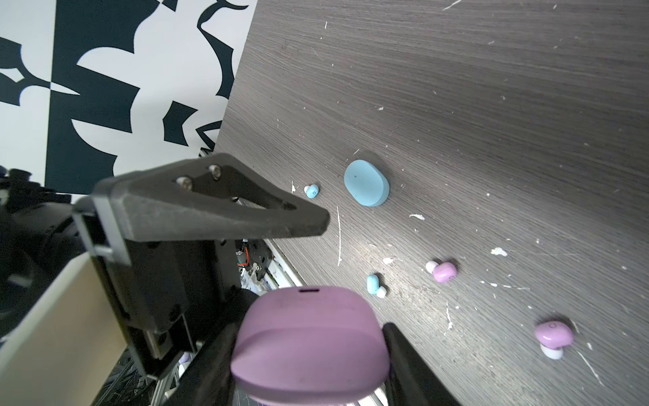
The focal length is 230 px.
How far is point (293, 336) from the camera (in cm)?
8.6
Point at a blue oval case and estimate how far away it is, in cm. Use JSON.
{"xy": [366, 182], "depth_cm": 27.5}
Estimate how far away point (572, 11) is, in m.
0.19
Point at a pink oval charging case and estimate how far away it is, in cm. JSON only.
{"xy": [309, 356], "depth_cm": 8.5}
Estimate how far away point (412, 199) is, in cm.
26.4
